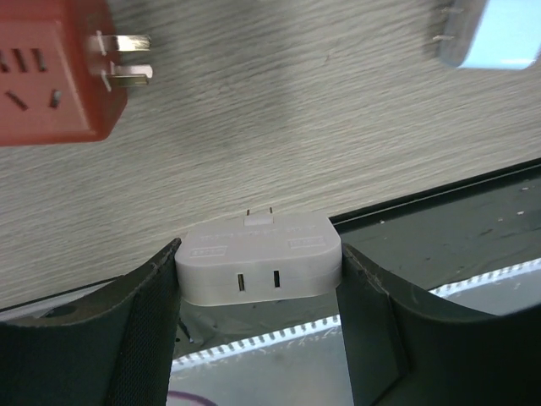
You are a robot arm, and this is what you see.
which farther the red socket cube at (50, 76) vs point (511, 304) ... Point (511, 304)
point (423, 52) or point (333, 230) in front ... Point (333, 230)
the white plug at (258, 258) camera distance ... 12 centimeters
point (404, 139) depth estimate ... 23 centimeters
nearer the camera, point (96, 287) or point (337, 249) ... Point (337, 249)
